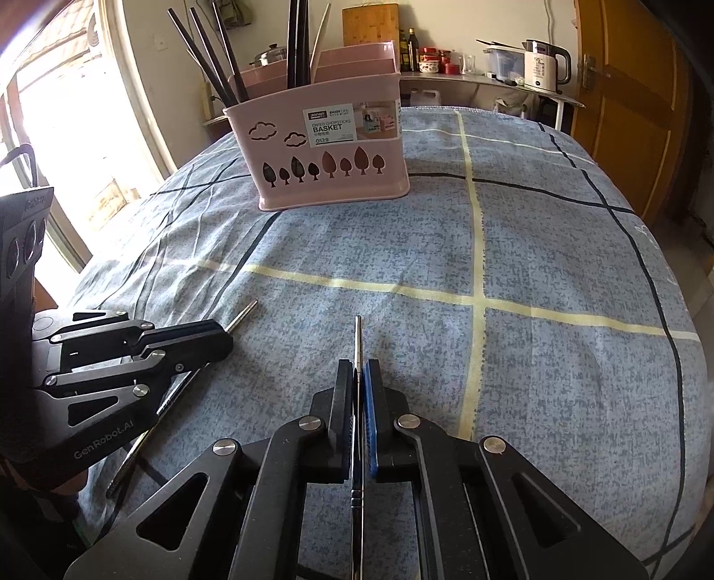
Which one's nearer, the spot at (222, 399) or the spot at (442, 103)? The spot at (222, 399)
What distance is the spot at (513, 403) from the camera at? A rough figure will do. About 10 centimetres
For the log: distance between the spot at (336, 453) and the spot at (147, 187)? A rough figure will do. About 179 centimetres
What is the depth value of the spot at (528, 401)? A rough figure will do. About 10 centimetres
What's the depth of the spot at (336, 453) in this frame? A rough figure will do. About 7 centimetres
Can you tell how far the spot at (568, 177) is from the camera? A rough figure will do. About 22 centimetres
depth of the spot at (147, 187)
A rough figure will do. About 117 centimetres
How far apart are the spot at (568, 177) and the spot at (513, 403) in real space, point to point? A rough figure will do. About 28 centimetres
